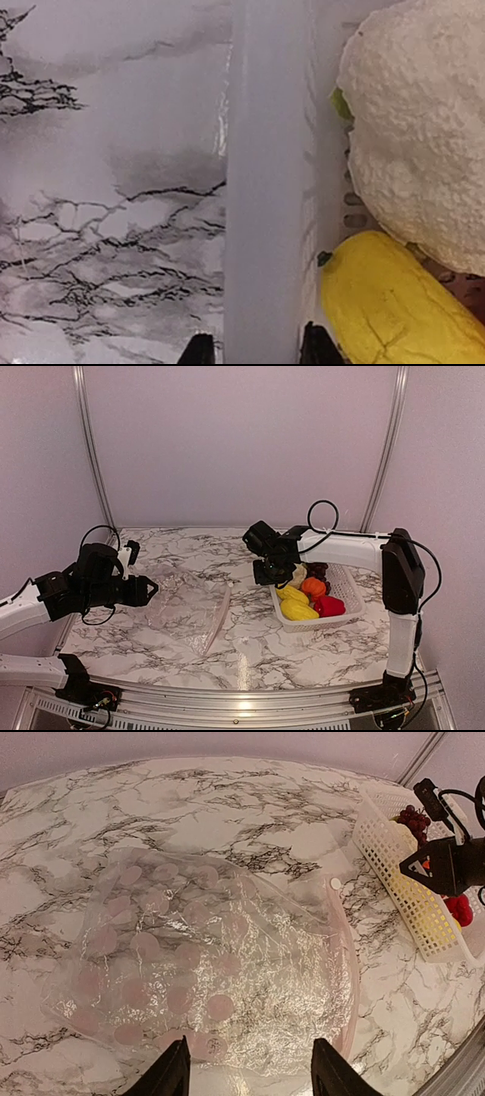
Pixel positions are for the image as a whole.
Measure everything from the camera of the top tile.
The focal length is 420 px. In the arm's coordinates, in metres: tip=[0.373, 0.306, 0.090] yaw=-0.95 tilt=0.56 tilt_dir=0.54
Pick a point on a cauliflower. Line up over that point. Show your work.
Cauliflower: at (465, 129)
Going straight down, the gripper lands at: (252, 350)
Offset right in the image ≈ 0.063 m
Offset up in the image ≈ 0.055 m
Image right, in the arm's axes = (cos(yaw), sin(yaw)) = (cos(-0.95), sin(-0.95)) = (0.582, -0.813)
Image up, in the arm's axes = (-sin(yaw), cos(yaw)) = (0.813, 0.582)
Move = offset right × image right + offset up × image up = 0.063 × (0.582, -0.813) + 0.055 × (0.813, 0.582) = (0.081, -0.019) m
Goal = tip + move = (0.373, 0.306) + (0.081, -0.019) = (0.454, 0.287) m
Distance to move = √(0.081² + (-0.019)²) = 0.083 m
Lined up already (within 0.02 m)? 0.083 ≥ 0.02, so no
